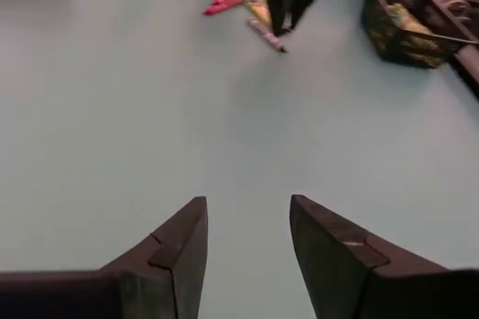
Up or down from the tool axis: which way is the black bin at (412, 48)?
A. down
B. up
B
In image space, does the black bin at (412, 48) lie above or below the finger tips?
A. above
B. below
A
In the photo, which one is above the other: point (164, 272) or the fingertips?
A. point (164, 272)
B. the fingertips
B
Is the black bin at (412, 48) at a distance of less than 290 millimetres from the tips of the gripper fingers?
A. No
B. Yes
A
